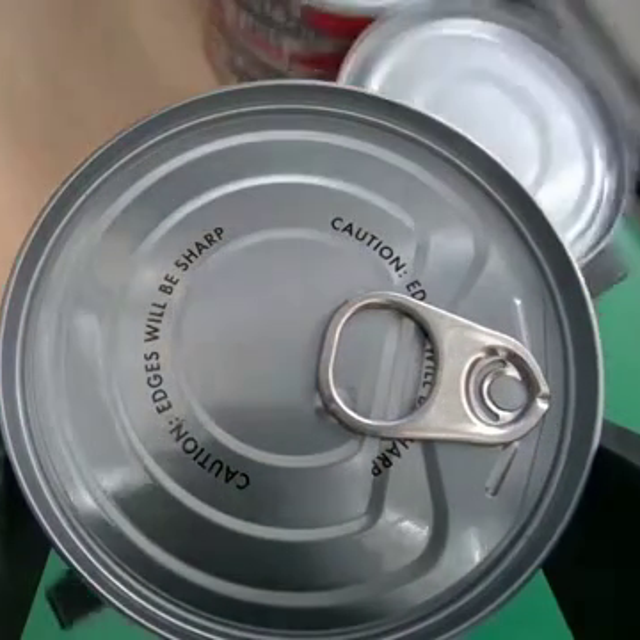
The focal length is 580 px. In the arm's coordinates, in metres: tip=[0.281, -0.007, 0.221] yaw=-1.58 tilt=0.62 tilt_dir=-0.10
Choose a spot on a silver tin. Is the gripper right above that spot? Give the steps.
Silver tin: pixel (299, 356)
Spot straight below the gripper: (297, 419)
Error right in the image: about -0.005 m
Error up in the image: about 0.006 m
Image right, in the arm's axes = (cos(yaw), sin(yaw)) = (cos(-1.58), sin(-1.58)) = (-0.009, -1.000)
Image up, in the arm's axes = (-sin(yaw), cos(yaw)) = (1.000, -0.009)
Move = error right * image right + error up * image up = -0.005 * (-0.009, -1.000) + 0.006 * (1.000, -0.009) = (0.006, 0.005) m
New position = tip + move = (0.281, -0.007) + (0.006, 0.005) = (0.287, -0.002) m
Length of the move = sqrt(0.006^2 + 0.005^2) = 0.008 m
Lined up (within 0.02 m)? 0.008 < 0.02, so yes
